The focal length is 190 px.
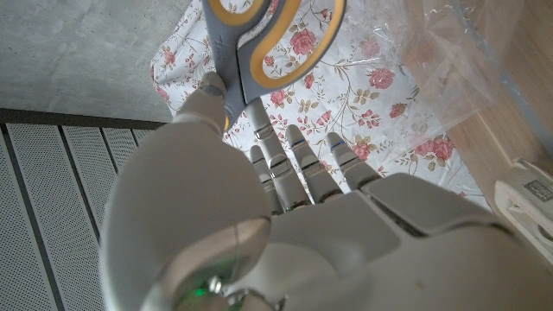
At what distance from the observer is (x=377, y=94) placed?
0.583 m

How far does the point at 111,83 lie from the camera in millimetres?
1151

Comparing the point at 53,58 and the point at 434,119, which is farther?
the point at 53,58

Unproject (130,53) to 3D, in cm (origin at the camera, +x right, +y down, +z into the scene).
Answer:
(-77.4, -53.2, 105.1)

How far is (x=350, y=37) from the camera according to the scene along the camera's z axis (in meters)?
0.595

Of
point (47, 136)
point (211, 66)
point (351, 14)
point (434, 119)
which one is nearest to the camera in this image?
point (434, 119)

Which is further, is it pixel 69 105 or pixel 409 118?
pixel 69 105

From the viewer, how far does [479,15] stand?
25.4 centimetres

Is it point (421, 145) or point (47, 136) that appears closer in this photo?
point (421, 145)

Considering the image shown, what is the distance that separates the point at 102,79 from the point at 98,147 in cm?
40.7

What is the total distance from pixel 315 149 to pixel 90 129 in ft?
4.822

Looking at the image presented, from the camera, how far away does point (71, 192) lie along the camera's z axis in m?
1.044

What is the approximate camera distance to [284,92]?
0.689 m

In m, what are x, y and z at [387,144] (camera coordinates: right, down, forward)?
(0.342, -0.042, 0.572)

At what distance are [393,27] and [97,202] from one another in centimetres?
154.8

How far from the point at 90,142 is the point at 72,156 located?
5.33 inches

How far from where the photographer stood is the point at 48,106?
42.74 inches

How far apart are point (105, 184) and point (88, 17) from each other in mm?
827

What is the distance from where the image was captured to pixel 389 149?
0.570 metres

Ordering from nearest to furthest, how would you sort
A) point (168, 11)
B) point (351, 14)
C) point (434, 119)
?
point (434, 119)
point (351, 14)
point (168, 11)

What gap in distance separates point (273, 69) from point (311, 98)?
0.577 ft

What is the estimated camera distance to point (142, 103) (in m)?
1.421

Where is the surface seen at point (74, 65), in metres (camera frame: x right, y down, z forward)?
(-0.979, -0.433, 0.957)
